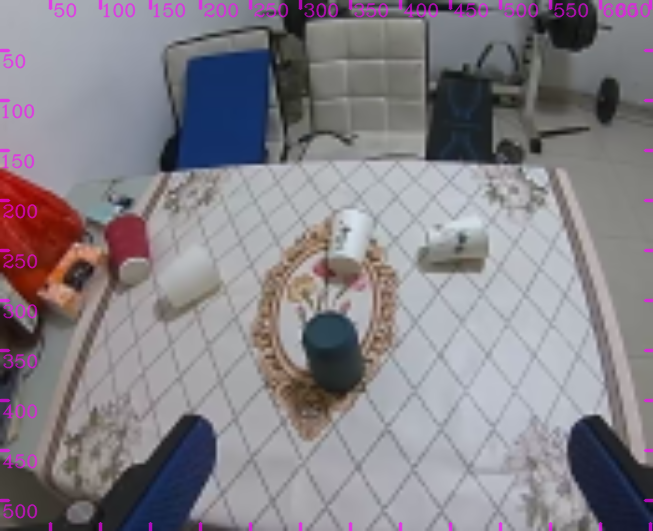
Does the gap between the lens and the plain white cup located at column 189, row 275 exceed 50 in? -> nope
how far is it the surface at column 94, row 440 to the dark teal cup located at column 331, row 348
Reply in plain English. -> It's about 15.7 in.
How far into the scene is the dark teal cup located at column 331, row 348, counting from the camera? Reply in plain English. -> It's 19.1 in away.
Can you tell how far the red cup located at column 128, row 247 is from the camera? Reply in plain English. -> 28.0 in.
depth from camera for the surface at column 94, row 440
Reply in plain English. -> Approximately 21.7 in.
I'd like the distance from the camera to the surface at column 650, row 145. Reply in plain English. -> It's about 78.4 in away.
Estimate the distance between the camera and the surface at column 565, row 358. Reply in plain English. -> That's 20.9 in.
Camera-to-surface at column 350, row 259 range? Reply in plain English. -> Around 25.3 in.
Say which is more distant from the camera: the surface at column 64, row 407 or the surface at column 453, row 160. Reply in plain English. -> The surface at column 453, row 160 sits farther back.
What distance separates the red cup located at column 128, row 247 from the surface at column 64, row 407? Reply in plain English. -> It comes to 11.6 in.
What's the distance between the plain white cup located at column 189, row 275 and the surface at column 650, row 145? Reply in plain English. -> My estimate is 102.3 in.
